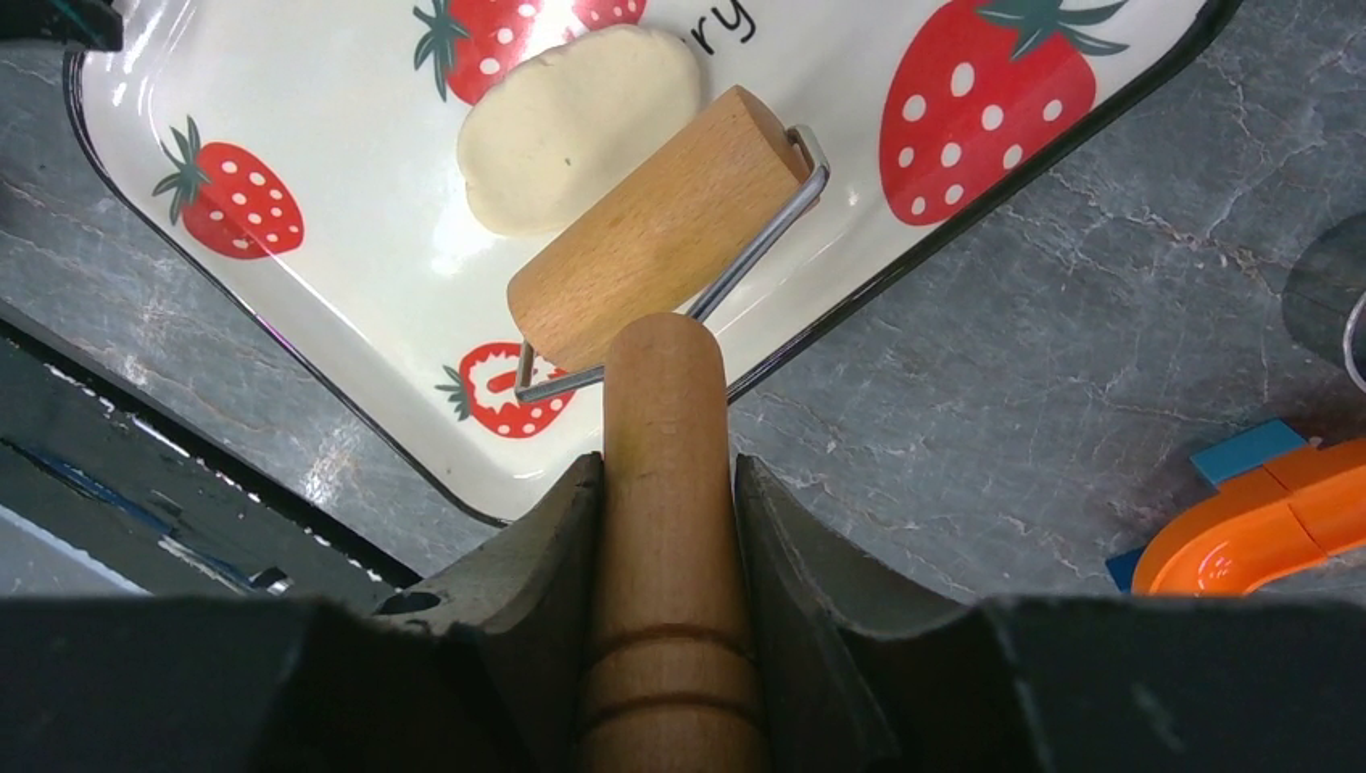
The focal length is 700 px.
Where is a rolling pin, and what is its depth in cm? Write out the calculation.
Position in the image: (661, 234)
Opposite edges: (534, 346), (785, 128)
Size in the image = sqrt((785 - 534)^2 + (346 - 128)^2) = 332 px
Physical size: about 9.5 cm
Depth = focal length * physical size / size in the image = 700 * 9.5 / 332 = 20.0 cm
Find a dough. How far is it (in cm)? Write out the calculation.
Position in the image: (585, 108)
Opposite edges: (471, 208), (670, 35)
Size in the image = sqrt((670 - 471)^2 + (208 - 35)^2) = 264 px
Physical size: about 9.8 cm
Depth = focal length * physical size / size in the image = 700 * 9.8 / 264 = 26.0 cm
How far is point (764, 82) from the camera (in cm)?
23.6
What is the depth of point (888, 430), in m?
0.289
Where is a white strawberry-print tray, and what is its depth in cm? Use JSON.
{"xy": [273, 111], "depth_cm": 27.0}
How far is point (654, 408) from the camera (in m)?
0.135
